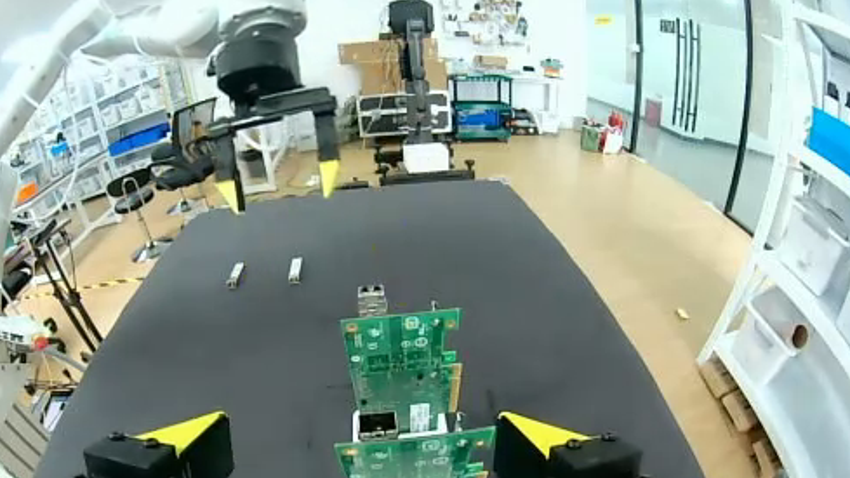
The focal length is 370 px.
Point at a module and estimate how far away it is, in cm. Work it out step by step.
Position in the image: (405, 376)
Edge pixels: (351, 378), (460, 368)
Size in pixels = sqrt((460 - 351)**2 + (378 - 368)**2) = 109 px
Physical size ~ 6.8 cm
Distance = focal length * physical size / size in pixels = 370 * 6.8 / 109 = 23.1 cm
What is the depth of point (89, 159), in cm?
319.5
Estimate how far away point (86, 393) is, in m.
0.34
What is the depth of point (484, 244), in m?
0.52
